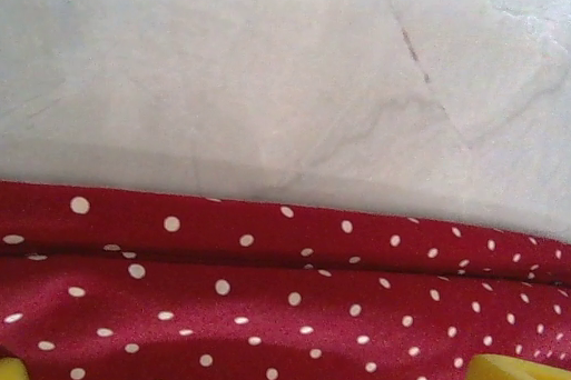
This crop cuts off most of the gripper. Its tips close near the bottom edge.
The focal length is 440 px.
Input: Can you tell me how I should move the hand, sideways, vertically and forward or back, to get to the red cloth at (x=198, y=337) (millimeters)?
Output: left 10 mm, up 7 mm, forward 5 mm
